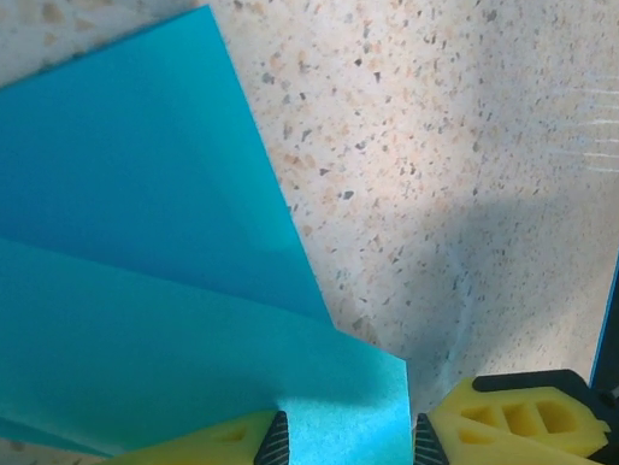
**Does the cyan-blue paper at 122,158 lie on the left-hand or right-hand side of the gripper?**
Confirmed: left.

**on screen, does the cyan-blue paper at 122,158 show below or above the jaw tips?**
In the photo, the cyan-blue paper at 122,158 is above the jaw tips.

